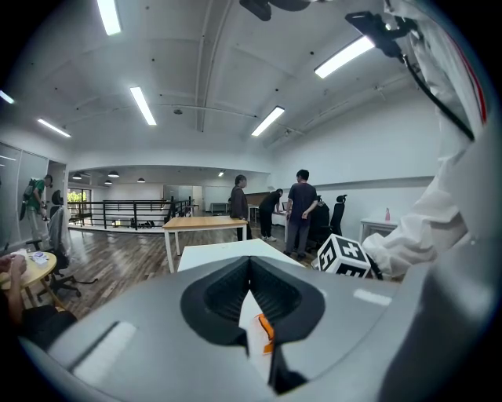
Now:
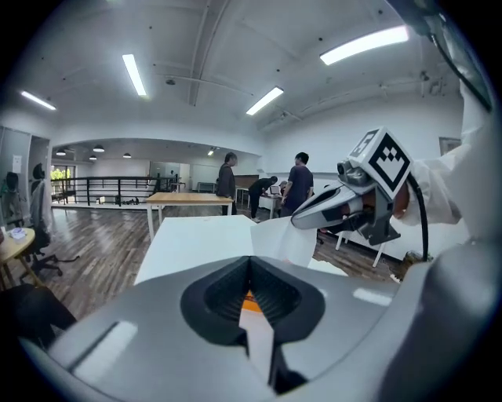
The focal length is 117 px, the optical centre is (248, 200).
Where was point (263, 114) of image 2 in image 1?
[267, 133]
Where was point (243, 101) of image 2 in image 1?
[247, 123]
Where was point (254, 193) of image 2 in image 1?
[265, 211]
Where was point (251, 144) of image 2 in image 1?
[259, 163]
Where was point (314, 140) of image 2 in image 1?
[319, 152]
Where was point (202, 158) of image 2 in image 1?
[213, 179]
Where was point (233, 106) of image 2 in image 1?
[238, 129]
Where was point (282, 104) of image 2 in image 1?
[285, 122]
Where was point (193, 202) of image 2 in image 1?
[208, 226]
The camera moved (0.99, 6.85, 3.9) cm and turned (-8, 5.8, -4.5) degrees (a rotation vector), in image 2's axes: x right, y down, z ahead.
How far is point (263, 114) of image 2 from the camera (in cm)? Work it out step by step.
Match in image 1: (267, 133)
Lens distortion: too large to triangulate
Depth by eye ≈ 299.2 cm
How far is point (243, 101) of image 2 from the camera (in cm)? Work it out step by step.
Match in image 1: (247, 123)
Lens distortion: too large to triangulate
Depth by eye ≈ 253.3 cm
